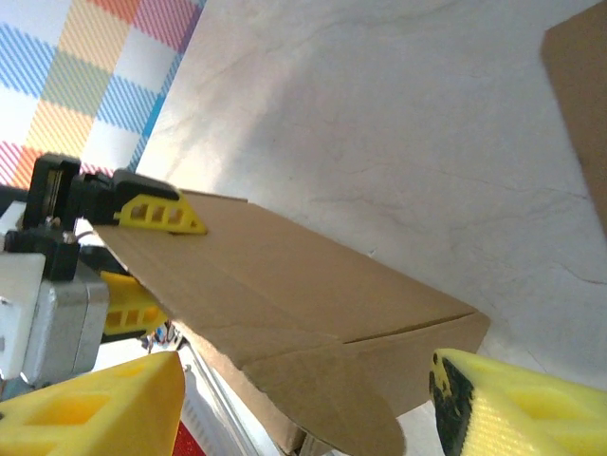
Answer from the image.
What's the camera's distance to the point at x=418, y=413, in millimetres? roughly 287 millimetres
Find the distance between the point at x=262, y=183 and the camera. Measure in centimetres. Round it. roughly 45 centimetres
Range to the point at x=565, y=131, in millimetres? roughly 252 millimetres
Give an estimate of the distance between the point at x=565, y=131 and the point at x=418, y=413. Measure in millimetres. roughly 231 millimetres
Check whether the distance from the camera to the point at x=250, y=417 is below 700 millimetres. yes
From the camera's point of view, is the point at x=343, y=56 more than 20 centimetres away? yes
